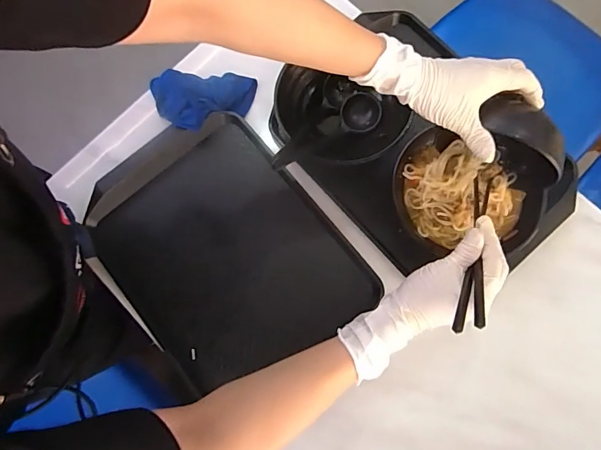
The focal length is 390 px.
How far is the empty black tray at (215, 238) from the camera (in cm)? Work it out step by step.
Opposite edges: (146, 144), (303, 350)
Physical span ≈ 38.9 cm
Span in the image = √((303 − 146)² + (350 − 144)²) = 259 px
Distance = focal length × physical span / span in the image = 390 × 38.9 / 259 = 58.6 cm
